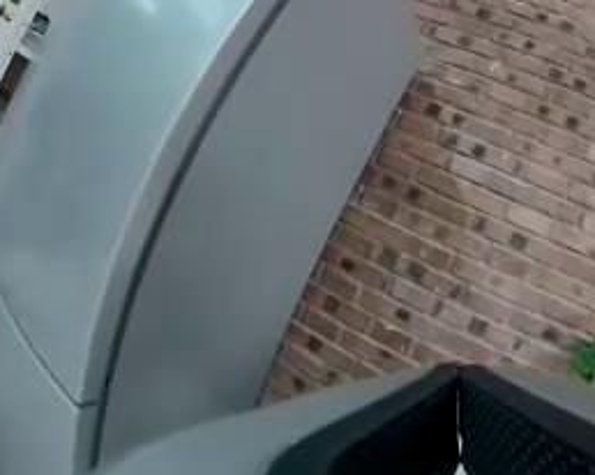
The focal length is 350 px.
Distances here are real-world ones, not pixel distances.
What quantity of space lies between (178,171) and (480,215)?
66.3cm

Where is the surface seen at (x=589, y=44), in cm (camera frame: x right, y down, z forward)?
(75.4, -54.4, 63.4)

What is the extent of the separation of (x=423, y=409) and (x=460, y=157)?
83.8cm

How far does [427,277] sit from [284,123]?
516 millimetres

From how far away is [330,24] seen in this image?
1.586 ft

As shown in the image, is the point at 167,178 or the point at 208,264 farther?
the point at 208,264

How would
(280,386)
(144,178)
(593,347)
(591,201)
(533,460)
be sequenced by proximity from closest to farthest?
(533,460) → (144,178) → (593,347) → (591,201) → (280,386)

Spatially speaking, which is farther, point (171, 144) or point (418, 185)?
point (418, 185)

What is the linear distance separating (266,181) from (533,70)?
29.80 inches

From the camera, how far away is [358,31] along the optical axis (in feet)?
1.781

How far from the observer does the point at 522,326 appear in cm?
69.7

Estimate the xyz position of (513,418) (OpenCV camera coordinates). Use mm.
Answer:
(48, 47, 70)

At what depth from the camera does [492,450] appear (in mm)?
82

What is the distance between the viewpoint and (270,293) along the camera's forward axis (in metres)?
0.769

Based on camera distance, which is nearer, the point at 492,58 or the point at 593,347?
the point at 593,347

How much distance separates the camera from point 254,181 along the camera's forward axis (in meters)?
0.552

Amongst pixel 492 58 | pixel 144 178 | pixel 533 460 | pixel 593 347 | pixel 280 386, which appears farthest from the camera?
pixel 280 386

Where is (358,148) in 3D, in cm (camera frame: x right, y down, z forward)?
(13.0, -20.1, 78.0)

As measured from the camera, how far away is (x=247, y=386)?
877mm

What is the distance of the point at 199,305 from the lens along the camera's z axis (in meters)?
0.582

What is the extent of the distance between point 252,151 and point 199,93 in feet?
0.448

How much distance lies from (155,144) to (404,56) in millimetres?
596

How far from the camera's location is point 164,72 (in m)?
0.403
